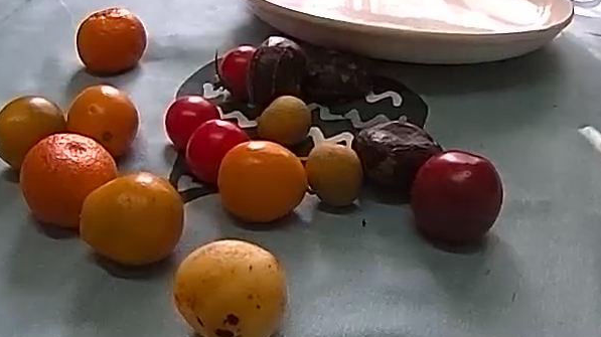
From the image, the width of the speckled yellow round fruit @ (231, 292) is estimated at 3.9 cm.
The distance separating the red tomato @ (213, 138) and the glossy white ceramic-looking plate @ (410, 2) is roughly 26.2 cm.
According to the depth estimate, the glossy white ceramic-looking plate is 46.4 cm from the camera.
